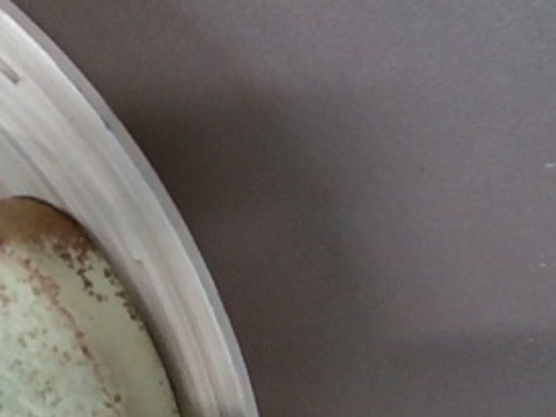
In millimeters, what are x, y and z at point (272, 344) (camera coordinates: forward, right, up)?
(196, -2, -33)

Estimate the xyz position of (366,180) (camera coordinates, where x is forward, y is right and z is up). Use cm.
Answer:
(18.6, 2.0, 0.6)

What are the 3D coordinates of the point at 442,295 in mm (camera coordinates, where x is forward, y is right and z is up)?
(190, 37, -20)

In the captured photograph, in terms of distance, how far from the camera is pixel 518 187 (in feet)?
0.601

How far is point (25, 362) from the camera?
14.8 centimetres

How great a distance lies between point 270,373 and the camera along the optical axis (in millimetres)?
198

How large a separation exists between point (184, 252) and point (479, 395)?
86 millimetres

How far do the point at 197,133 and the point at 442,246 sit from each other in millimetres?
62

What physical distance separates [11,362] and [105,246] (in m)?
0.030

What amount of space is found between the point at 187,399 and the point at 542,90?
0.100 m

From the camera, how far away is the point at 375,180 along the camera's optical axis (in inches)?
7.32

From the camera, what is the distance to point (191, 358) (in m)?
0.157

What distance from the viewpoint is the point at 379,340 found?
0.194 meters

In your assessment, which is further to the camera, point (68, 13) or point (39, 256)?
point (68, 13)

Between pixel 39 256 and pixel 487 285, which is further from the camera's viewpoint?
pixel 487 285

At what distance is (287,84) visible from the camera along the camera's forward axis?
183 mm

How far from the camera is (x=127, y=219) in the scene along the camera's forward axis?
153mm

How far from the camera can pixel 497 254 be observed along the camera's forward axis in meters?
0.187

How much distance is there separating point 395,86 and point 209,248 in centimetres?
5.7

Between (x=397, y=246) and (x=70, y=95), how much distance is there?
8.4 cm

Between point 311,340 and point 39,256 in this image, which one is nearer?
point 39,256
